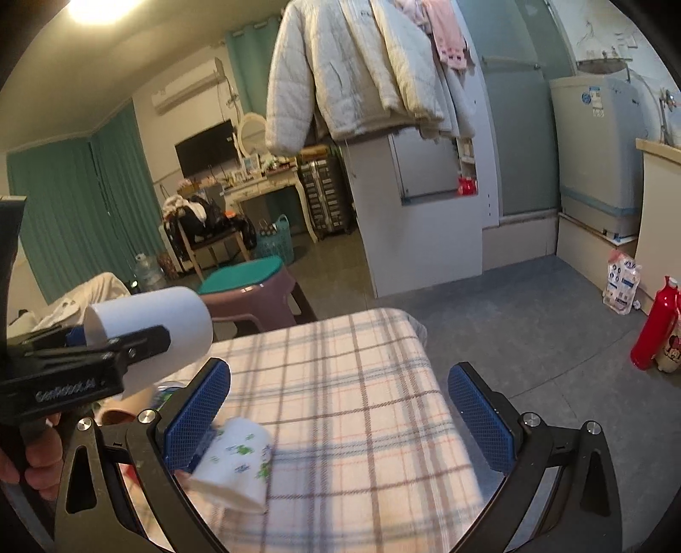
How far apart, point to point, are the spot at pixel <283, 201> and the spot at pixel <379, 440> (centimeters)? about 248.2 cm
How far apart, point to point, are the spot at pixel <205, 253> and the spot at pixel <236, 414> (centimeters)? about 226.0 cm
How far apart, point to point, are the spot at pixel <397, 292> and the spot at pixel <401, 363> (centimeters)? about 109.6 cm
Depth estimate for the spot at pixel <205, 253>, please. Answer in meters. about 2.193 m
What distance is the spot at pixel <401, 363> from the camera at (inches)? about 11.8 in
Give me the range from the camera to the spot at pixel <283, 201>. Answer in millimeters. about 2427 mm
